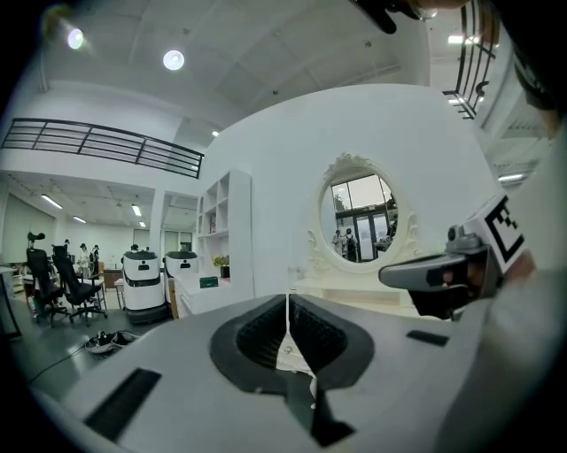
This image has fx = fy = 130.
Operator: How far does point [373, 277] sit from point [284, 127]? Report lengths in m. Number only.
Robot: 1.5
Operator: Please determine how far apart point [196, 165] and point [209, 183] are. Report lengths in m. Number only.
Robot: 1.4
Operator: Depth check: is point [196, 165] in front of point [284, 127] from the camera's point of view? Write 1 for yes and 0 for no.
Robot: 0
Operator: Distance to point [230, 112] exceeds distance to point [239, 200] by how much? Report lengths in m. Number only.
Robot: 2.2
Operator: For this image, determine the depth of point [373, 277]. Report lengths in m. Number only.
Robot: 0.6
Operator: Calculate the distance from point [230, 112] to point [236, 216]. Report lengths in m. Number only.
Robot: 4.6
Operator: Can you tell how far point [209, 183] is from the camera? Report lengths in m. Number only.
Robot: 2.4
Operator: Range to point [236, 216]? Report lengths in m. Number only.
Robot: 1.3
